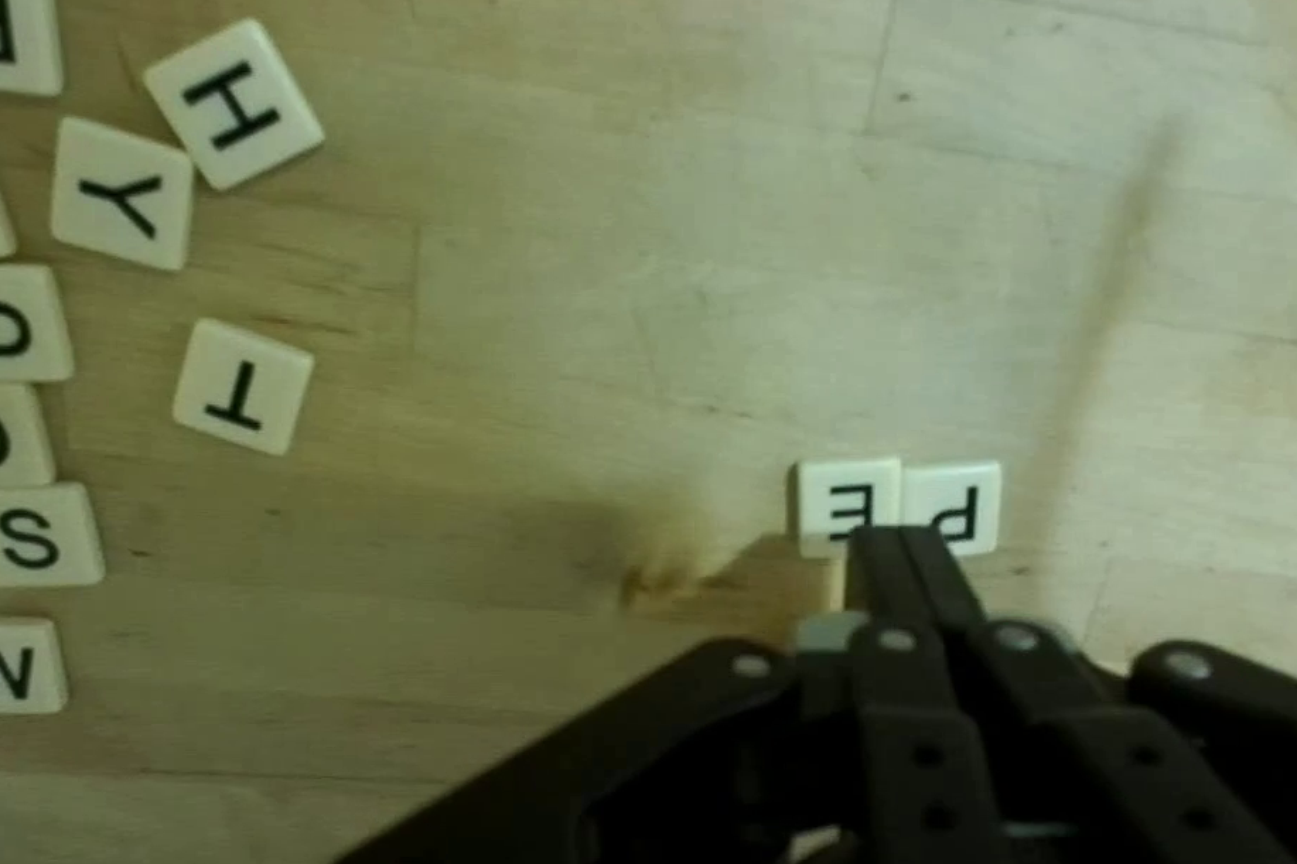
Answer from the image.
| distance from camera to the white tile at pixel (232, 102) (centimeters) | 15.2 |
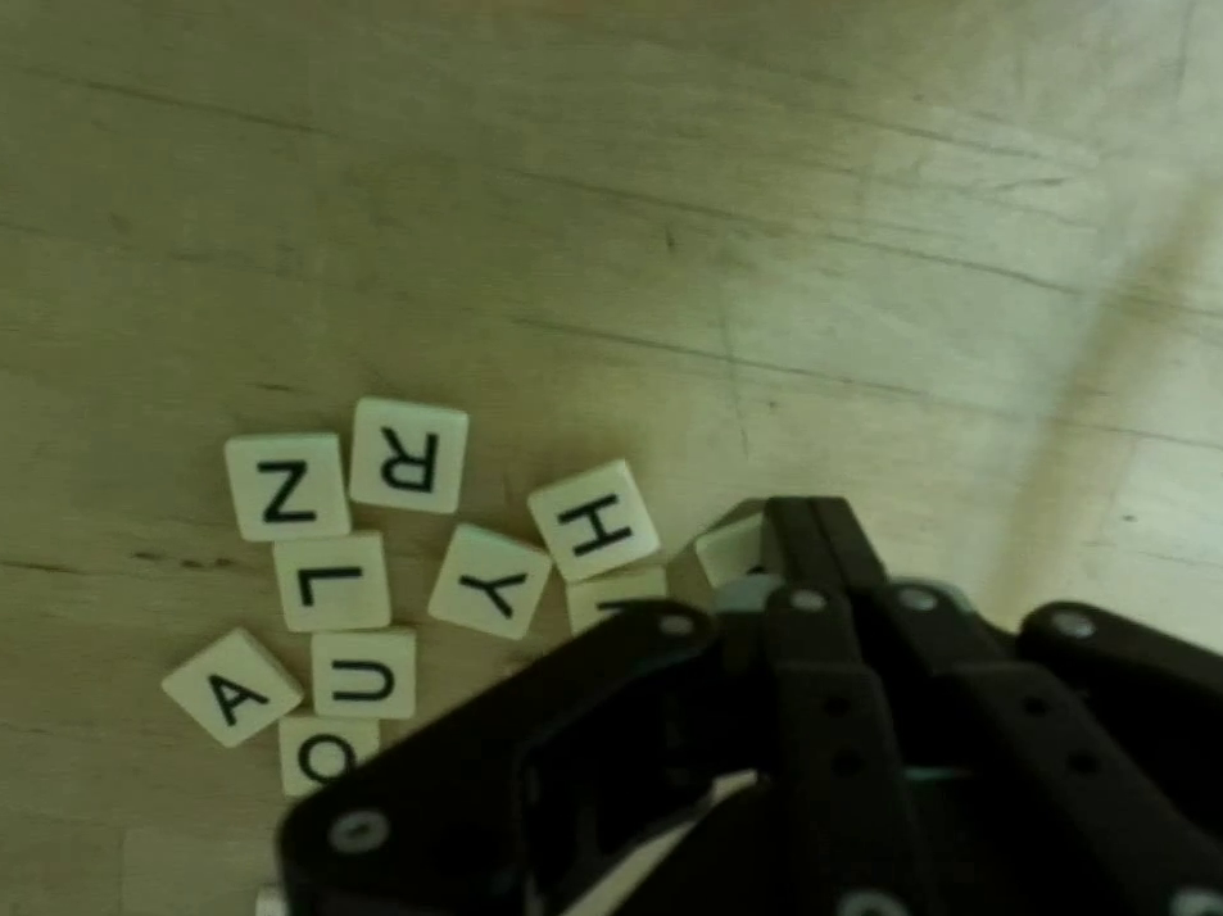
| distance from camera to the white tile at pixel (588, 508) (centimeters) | 16.6 |
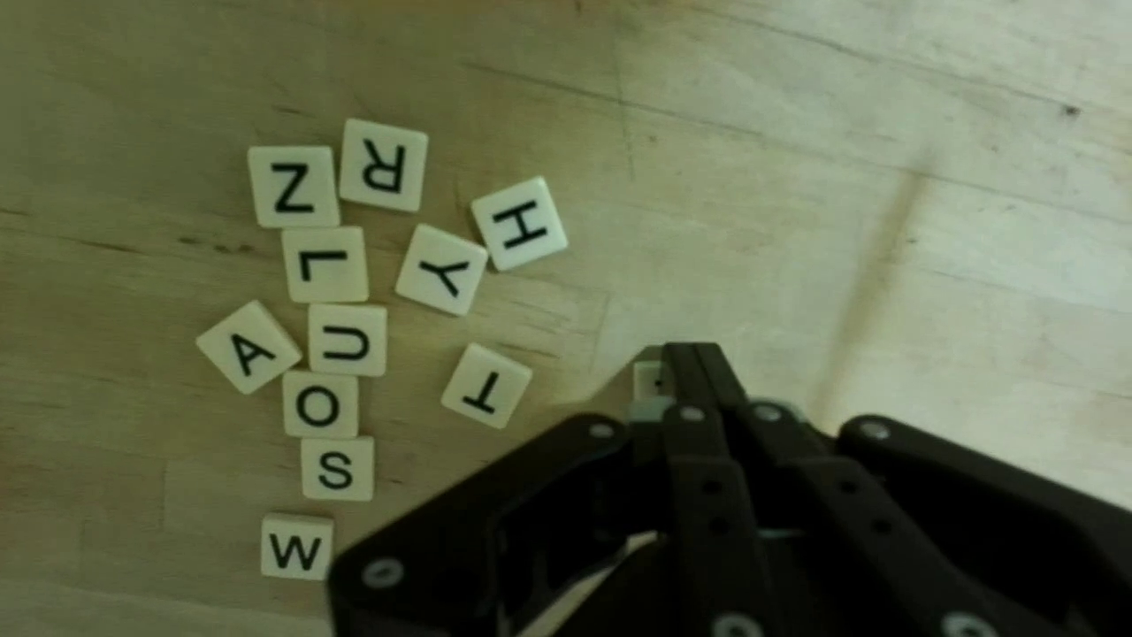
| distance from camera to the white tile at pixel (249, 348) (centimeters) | 16.3 |
